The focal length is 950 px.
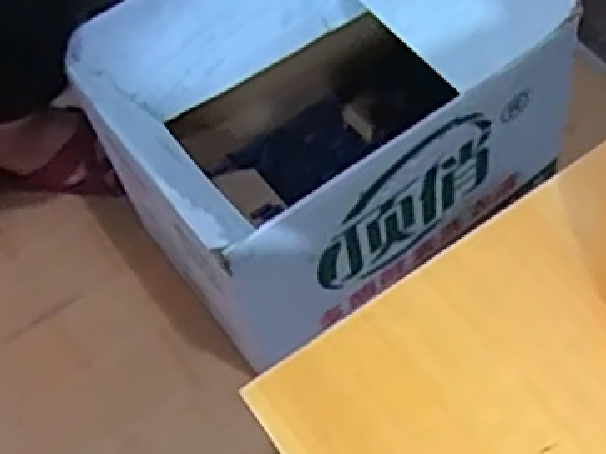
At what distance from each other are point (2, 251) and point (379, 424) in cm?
74.2

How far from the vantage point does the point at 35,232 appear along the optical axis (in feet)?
3.506

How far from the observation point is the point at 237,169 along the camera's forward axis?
1.095 m

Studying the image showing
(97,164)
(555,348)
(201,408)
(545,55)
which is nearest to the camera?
(555,348)

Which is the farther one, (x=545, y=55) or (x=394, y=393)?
(x=545, y=55)

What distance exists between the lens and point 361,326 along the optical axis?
43.4cm

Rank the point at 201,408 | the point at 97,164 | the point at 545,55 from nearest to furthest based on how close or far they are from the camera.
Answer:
the point at 545,55
the point at 201,408
the point at 97,164

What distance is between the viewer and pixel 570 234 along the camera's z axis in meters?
0.435

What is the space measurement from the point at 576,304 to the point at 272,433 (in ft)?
0.483

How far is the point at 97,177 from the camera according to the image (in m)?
1.104

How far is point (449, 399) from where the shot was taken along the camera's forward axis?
1.346 feet

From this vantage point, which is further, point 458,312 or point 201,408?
point 201,408

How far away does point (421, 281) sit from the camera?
43.7 centimetres

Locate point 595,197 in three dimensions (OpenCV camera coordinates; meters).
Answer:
(0.140, -0.014, 0.443)

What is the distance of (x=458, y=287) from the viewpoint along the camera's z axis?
430mm

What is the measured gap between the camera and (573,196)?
444 mm

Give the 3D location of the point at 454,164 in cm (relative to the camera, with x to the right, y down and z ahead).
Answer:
(13.7, -5.6, 84.3)

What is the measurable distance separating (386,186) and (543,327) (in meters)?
0.386

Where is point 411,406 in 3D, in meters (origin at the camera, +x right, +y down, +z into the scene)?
(0.048, 0.078, 0.412)

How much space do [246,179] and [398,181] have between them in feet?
1.020

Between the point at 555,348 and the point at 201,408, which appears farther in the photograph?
the point at 201,408

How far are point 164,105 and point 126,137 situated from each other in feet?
0.482

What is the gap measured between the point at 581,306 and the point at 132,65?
60.2 centimetres
